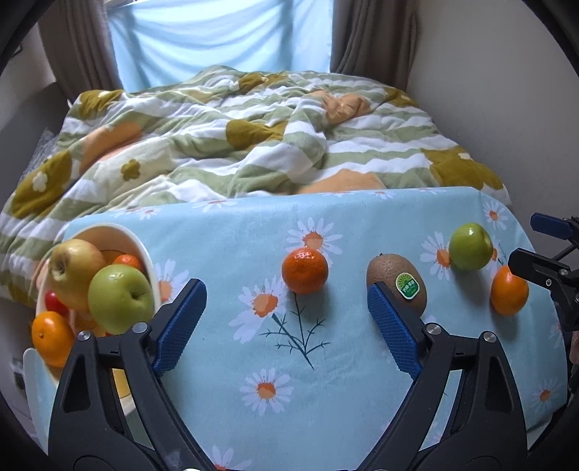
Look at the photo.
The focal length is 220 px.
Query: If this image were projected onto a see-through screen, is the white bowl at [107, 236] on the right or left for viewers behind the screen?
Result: right
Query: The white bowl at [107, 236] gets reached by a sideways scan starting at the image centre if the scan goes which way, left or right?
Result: left
